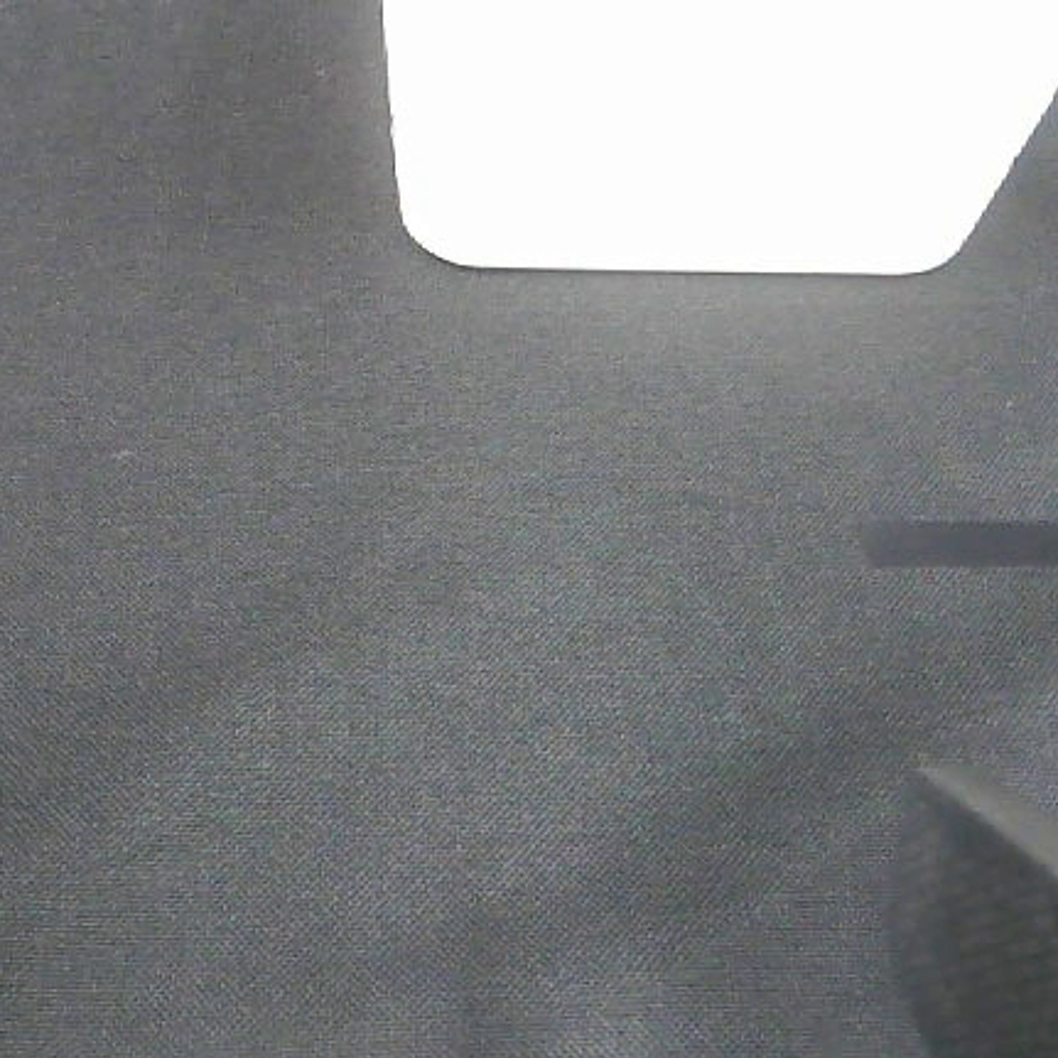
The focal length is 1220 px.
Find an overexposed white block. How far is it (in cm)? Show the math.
Pixel: (749, 136)
Edges: (391, 137), (1027, 137)
Span in pixels = 1027 - 391 = 636 px
Physical span ~ 20.3 cm
Distance from the camera = focal length * physical span / span in pixels = 1220 * 20.3 / 636 = 38.9 cm
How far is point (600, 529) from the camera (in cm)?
39.2
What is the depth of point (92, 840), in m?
0.335
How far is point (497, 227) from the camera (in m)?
0.435
